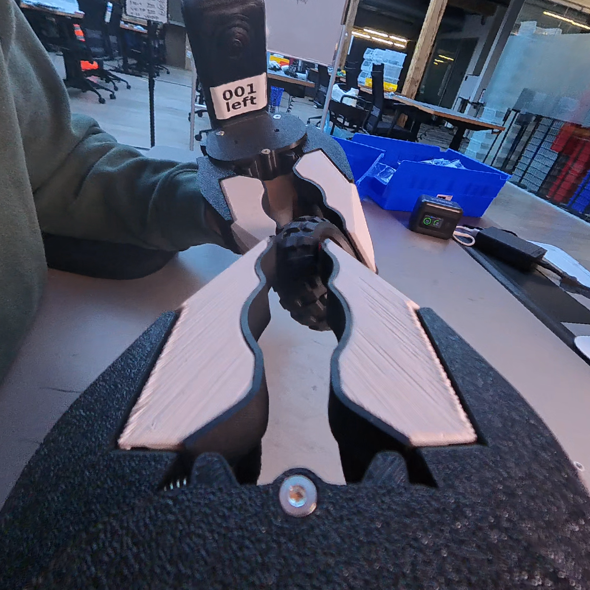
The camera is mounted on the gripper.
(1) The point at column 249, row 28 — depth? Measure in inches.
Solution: 7.4
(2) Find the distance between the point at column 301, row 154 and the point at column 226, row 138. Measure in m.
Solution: 0.055
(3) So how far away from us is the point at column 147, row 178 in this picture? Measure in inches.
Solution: 12.6
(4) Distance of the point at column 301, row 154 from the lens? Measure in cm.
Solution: 23.4
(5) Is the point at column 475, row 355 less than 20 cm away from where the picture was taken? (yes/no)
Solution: Yes
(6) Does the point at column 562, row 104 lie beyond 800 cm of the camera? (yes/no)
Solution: No
